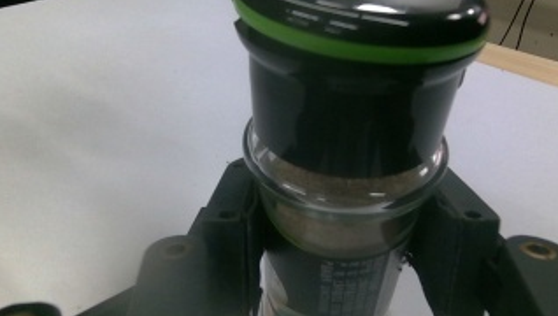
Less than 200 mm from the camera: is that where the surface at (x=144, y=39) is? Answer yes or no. No.
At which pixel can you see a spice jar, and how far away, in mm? (x=351, y=144), 51 mm
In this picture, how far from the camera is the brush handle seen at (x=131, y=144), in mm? I can't tell, because I don't see any brush handle.
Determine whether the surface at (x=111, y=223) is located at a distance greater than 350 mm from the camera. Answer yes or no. No.
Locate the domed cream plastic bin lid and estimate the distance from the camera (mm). I don't see the domed cream plastic bin lid anywhere in the frame.
